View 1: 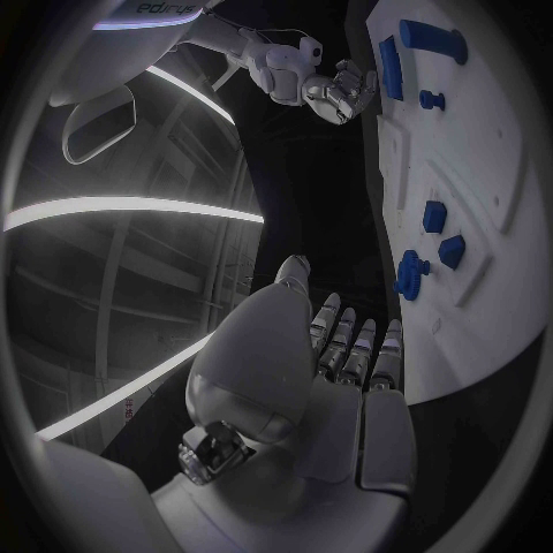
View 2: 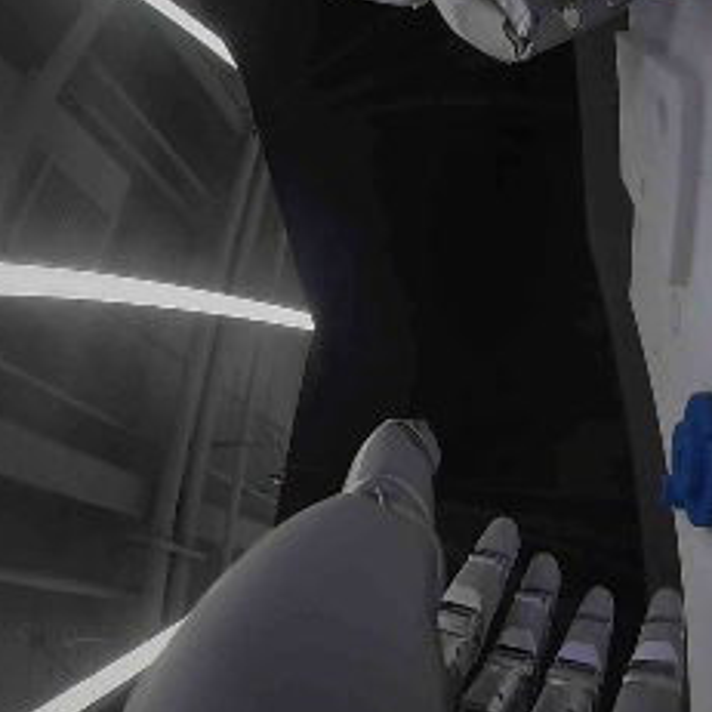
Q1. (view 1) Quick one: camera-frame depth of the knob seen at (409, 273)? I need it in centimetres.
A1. Roughly 17.0 cm

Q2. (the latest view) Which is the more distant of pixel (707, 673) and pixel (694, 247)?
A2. Pixel (694, 247)

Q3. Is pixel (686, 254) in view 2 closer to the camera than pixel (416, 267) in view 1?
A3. No

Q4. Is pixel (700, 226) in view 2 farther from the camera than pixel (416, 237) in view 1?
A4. Yes

